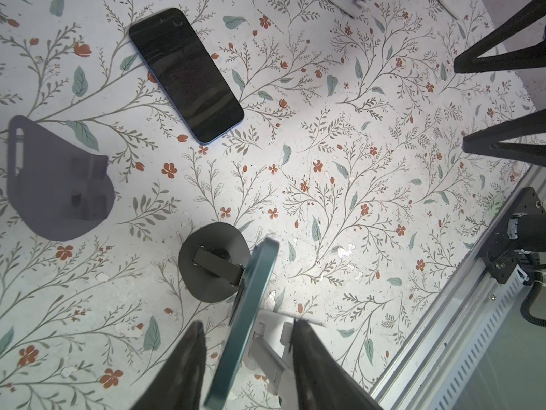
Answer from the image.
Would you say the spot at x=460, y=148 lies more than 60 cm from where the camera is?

No.

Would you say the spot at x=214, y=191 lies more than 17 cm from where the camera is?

Yes.

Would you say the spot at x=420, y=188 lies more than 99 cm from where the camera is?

No.

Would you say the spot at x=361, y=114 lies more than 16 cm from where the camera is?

Yes.

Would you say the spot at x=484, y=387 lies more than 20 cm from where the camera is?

Yes.

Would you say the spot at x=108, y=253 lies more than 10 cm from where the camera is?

Yes.

